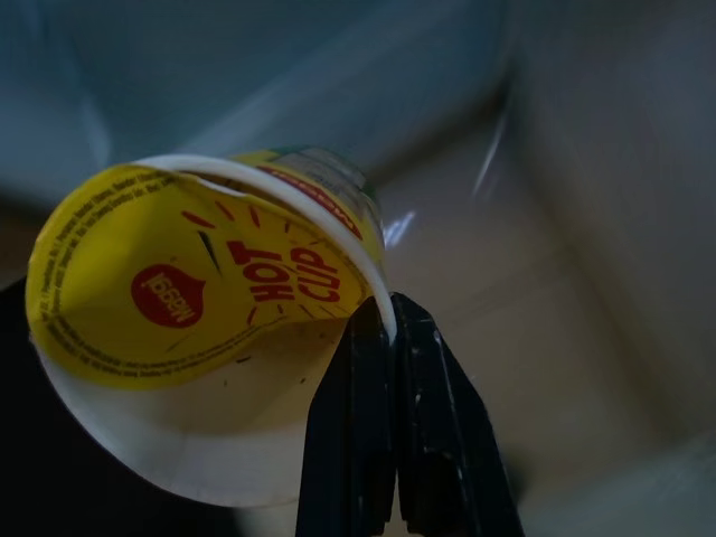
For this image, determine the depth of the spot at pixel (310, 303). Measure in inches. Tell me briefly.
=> Looking through the camera, the spot at pixel (310, 303) is about 5.3in away.
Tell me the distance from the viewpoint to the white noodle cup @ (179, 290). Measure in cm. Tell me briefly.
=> The depth of the white noodle cup @ (179, 290) is 11.6cm.
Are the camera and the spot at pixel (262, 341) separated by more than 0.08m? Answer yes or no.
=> yes
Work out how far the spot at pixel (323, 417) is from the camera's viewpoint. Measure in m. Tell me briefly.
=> Seen from the camera, the spot at pixel (323, 417) lies at a depth of 0.070m.
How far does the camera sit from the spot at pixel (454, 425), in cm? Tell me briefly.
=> From the lens, the spot at pixel (454, 425) is about 6.7cm away.
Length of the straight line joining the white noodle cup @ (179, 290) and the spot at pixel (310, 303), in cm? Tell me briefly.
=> Between the white noodle cup @ (179, 290) and the spot at pixel (310, 303), the distance is 3.7cm.
